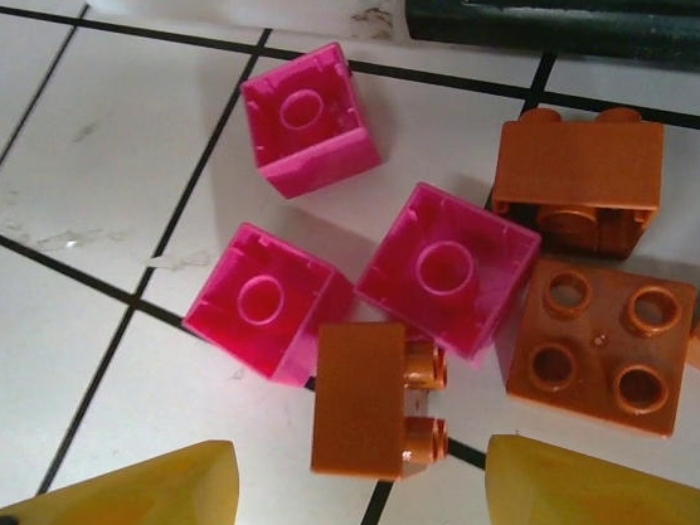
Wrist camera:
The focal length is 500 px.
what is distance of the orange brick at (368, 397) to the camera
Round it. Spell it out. Ten centimetres
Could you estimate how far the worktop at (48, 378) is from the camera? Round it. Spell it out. Seventeen centimetres
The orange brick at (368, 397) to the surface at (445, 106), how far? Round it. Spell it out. Nine centimetres
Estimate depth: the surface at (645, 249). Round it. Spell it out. Twelve centimetres
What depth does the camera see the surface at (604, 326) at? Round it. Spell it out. Ten centimetres
